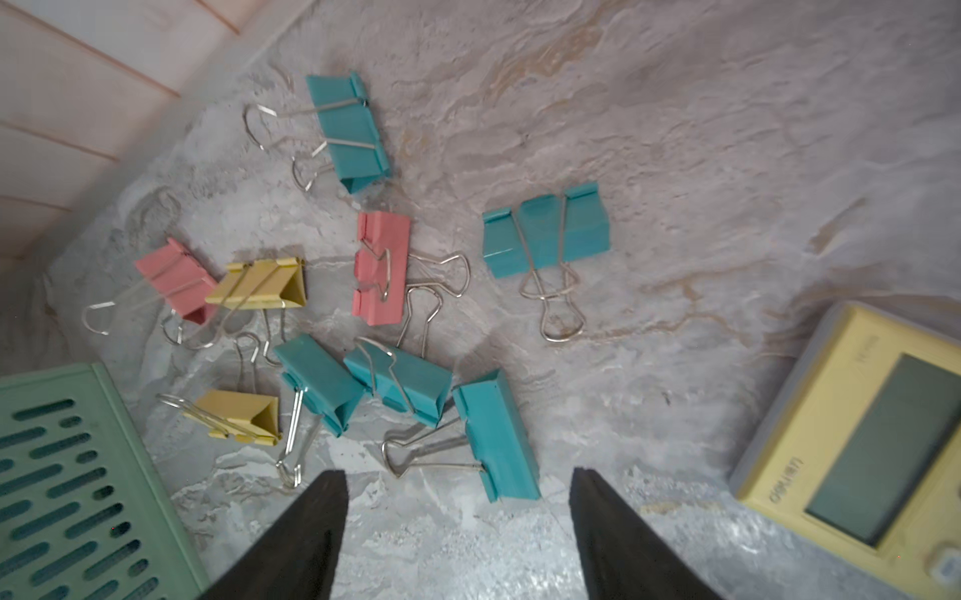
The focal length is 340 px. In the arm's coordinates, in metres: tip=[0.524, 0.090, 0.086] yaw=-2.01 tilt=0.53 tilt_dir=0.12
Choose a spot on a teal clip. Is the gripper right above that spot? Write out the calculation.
Teal clip: at (496, 436)
Going straight down, the gripper lands at: (501, 415)
Gap right in the picture ≈ -0.003 m
Gap up in the picture ≈ -0.010 m
Picture right, in the arm's axes = (cos(yaw), sin(yaw)) = (cos(-2.01), sin(-2.01)) = (-0.425, -0.905)
Picture up, in the arm's axes = (-sin(yaw), cos(yaw)) = (0.905, -0.425)
Move = gap right × picture right + gap up × picture up = -0.003 × (-0.425, -0.905) + (-0.010) × (0.905, -0.425) = (-0.008, 0.007) m
New position = tip + move = (0.524, 0.090) + (-0.008, 0.007) = (0.516, 0.097) m
Length of the move = √((-0.008)² + 0.007²) = 0.011 m
Lined up (within 0.02 m)? 0.011 < 0.02, so yes
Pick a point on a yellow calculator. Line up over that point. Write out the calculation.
Yellow calculator: at (857, 446)
Going straight down, the gripper lands at: (501, 415)
Gap right in the picture ≈ 0.124 m
Gap up in the picture ≈ 0.002 m
Picture right, in the arm's axes = (cos(yaw), sin(yaw)) = (cos(-2.01), sin(-2.01)) = (-0.425, -0.905)
Picture up, in the arm's axes = (-sin(yaw), cos(yaw)) = (0.905, -0.425)
Move = gap right × picture right + gap up × picture up = 0.124 × (-0.425, -0.905) + 0.002 × (0.905, -0.425) = (-0.051, -0.113) m
New position = tip + move = (0.524, 0.090) + (-0.051, -0.113) = (0.473, -0.023) m
Length of the move = √((-0.051)² + (-0.113)²) = 0.124 m
Lined up to begin with (within 0.02 m)? 0.124 ≥ 0.02, so no
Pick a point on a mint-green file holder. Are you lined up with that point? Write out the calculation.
Mint-green file holder: at (68, 468)
Going straight down, the gripper lands at: (501, 415)
Gap right in the picture ≈ -0.259 m
Gap up in the picture ≈ -0.051 m
Picture right, in the arm's axes = (cos(yaw), sin(yaw)) = (cos(-2.01), sin(-2.01)) = (-0.425, -0.905)
Picture up, in the arm's axes = (-sin(yaw), cos(yaw)) = (0.905, -0.425)
Move = gap right × picture right + gap up × picture up = -0.259 × (-0.425, -0.905) + (-0.051) × (0.905, -0.425) = (0.064, 0.256) m
New position = tip + move = (0.524, 0.090) + (0.064, 0.256) = (0.588, 0.346) m
Length of the move = √(0.064² + 0.256²) = 0.264 m
Lined up (within 0.02 m)? 0.264 ≥ 0.02, so no
